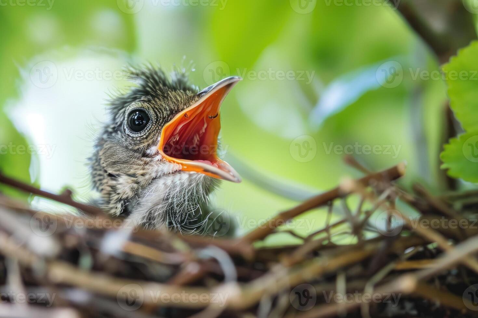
Need depth of the dry stick at column 320, row 201 from the camera. Measure in cm. Answer: 13.8 centimetres.
